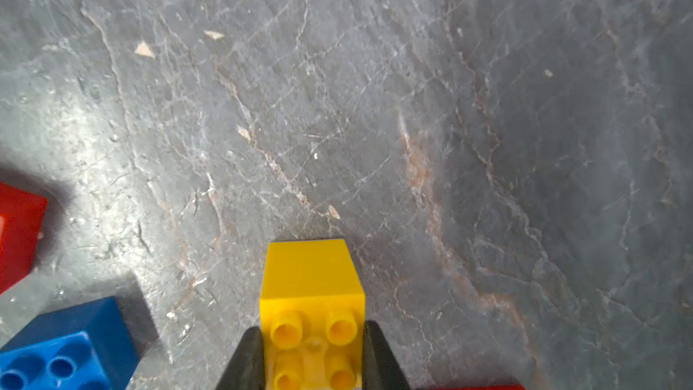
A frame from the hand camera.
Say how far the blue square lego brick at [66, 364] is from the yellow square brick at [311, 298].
0.091 meters
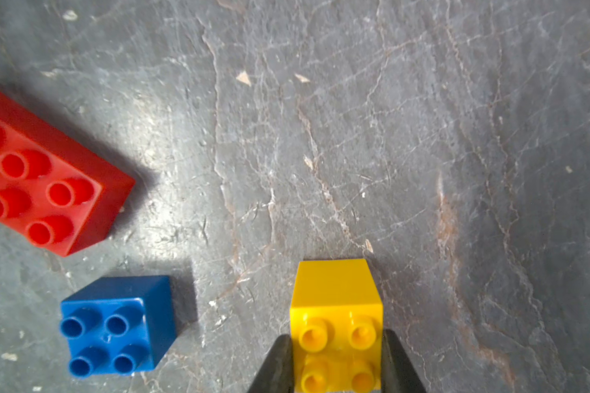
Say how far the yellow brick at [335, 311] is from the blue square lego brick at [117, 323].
0.089 meters
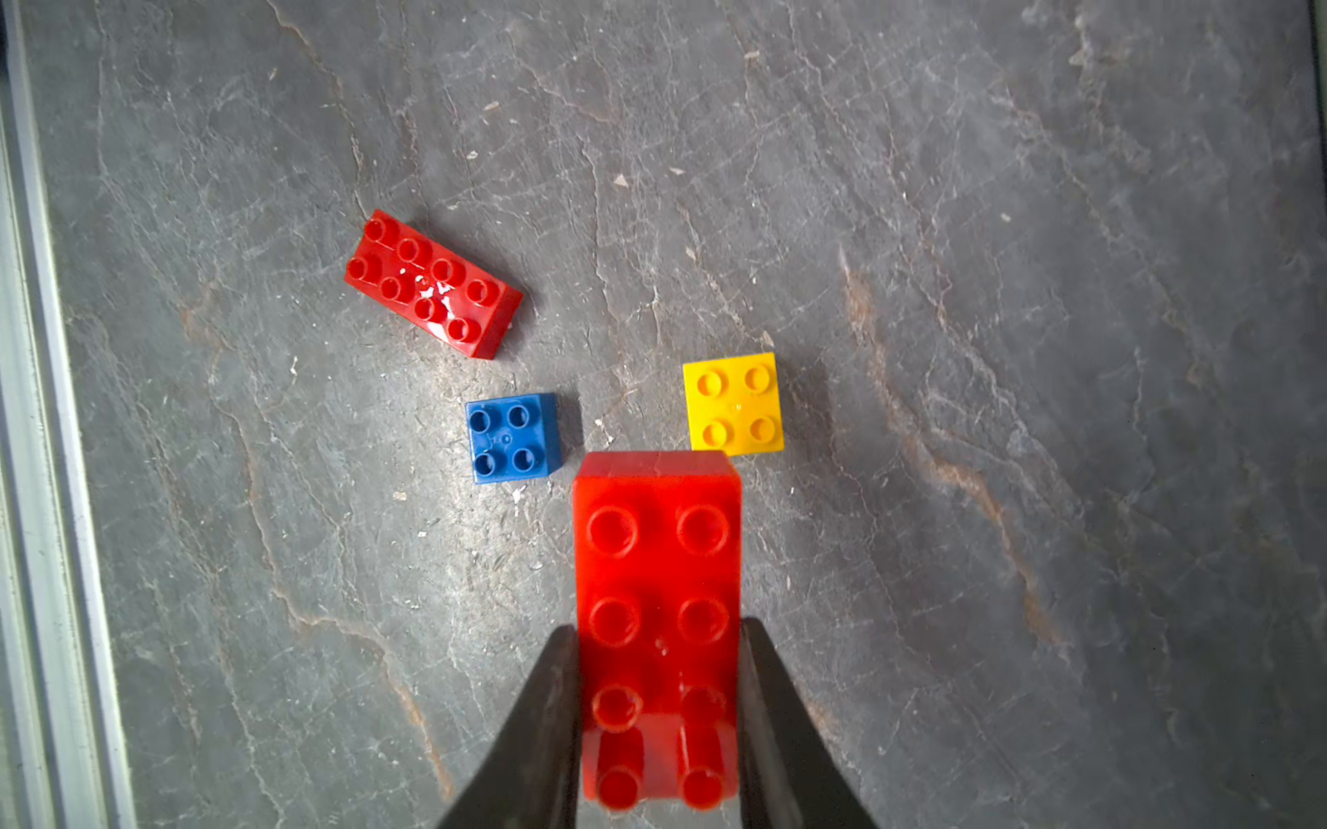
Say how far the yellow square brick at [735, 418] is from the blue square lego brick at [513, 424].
0.086 meters
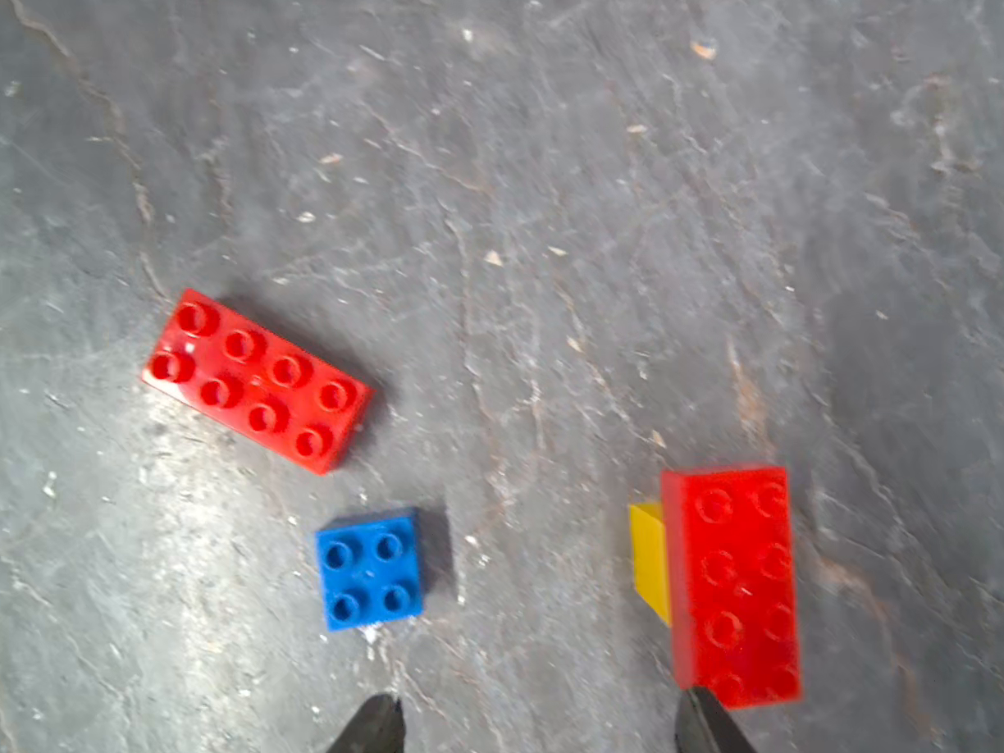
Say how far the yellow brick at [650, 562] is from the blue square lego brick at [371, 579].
0.095 meters
